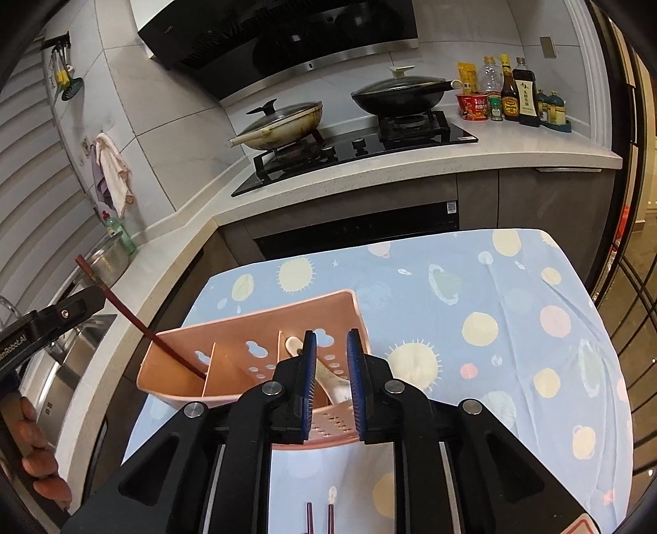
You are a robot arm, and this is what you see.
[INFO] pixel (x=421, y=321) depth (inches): 11.5
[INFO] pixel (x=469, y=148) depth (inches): 19.8
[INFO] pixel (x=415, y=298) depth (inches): 12.6
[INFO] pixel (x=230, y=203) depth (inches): 27.8
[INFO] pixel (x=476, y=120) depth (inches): 27.9
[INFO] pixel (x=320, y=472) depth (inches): 7.6
